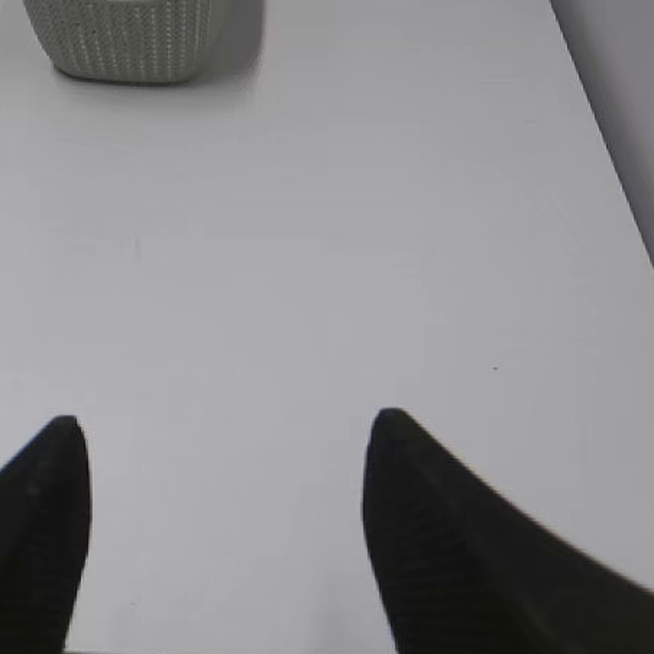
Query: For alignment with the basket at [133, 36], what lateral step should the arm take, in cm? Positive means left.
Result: 5.8
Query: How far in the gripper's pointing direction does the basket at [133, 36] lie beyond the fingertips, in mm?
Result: 427
